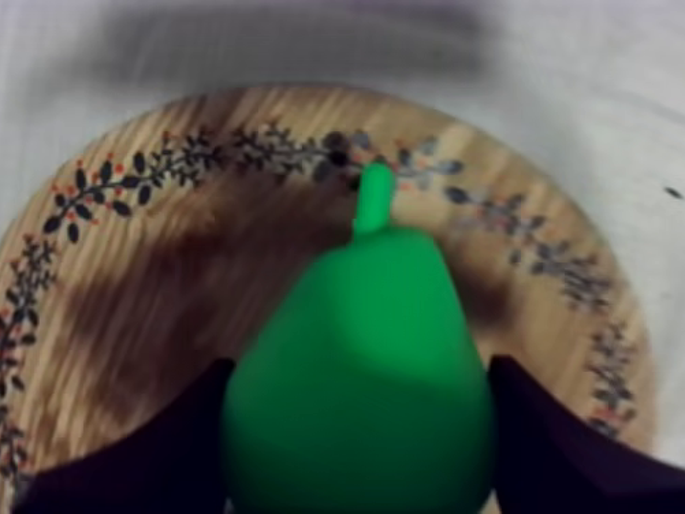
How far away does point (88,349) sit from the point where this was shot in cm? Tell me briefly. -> Depth: 19.1 cm.
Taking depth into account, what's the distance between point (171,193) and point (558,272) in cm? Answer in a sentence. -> I get 14.1 cm.
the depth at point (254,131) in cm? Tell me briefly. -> Estimated at 17.4 cm.
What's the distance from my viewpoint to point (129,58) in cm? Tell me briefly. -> Roughly 17.7 cm from the viewpoint.
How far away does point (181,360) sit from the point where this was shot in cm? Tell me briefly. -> 19.4 cm or so.
